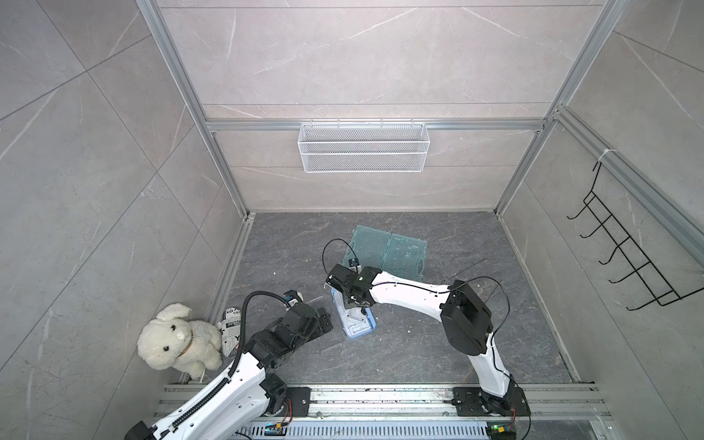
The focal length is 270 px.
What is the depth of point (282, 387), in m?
0.66
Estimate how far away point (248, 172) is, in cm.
111.0
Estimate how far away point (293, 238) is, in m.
1.14
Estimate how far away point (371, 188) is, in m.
1.17
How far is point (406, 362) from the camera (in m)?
0.82
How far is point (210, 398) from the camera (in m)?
0.47
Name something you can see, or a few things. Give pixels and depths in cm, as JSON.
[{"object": "white plush bear toy", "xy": [198, 347], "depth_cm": 76.2}, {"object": "aluminium base rail", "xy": [327, 402], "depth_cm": 76.5}]
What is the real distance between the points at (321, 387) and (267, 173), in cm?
82.0
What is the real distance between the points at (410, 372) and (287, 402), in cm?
36.2
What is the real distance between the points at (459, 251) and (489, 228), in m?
0.21
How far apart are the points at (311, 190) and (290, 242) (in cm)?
24.8
